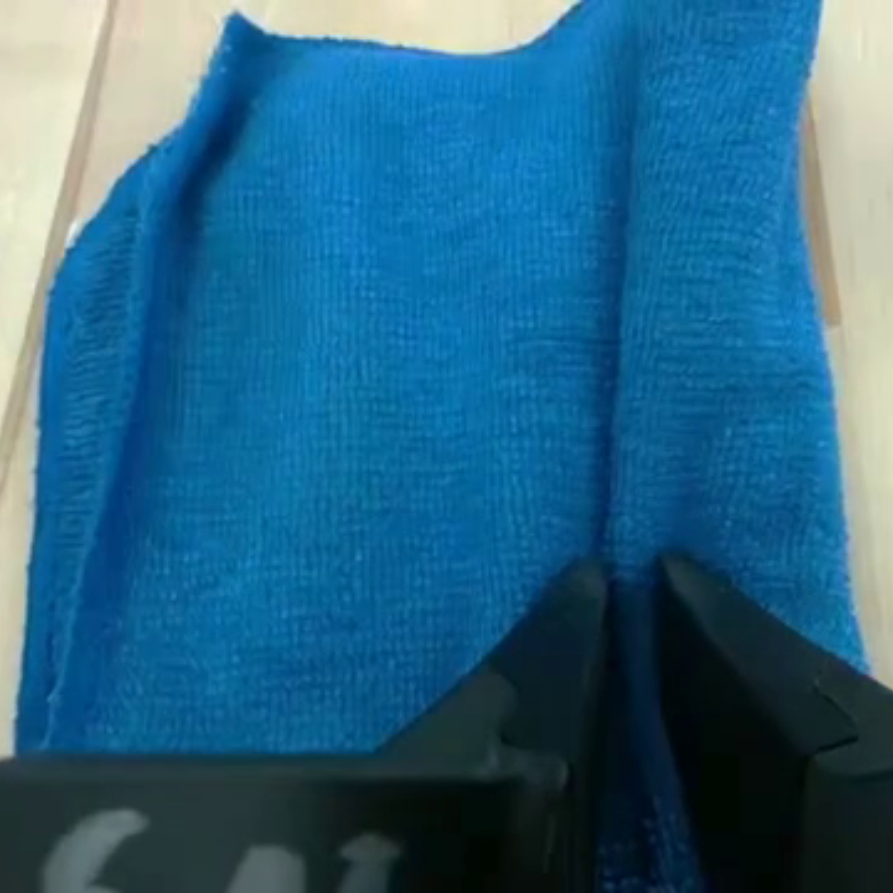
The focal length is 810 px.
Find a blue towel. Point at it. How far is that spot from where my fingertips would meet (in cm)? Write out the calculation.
Where the fingertips would meet: pixel (622, 596), depth: about 11.0 cm
Blue towel: pixel (437, 358), depth: about 12.2 cm
Ahead = object depth - fingertip depth = 12.2 - 11.0 = 1.2 cm
Right of the fingertips: about -2.7 cm
Down from the fingertips: about -3.4 cm
Total distance = sqrt(ahead^2 + right^2 + down^2) = sqrt(1.2^2 + (-2.7)^2 + (-3.4)^2) = 4.5 cm
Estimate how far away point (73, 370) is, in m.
0.119
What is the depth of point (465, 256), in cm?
12.8
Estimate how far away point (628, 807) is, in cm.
10.0
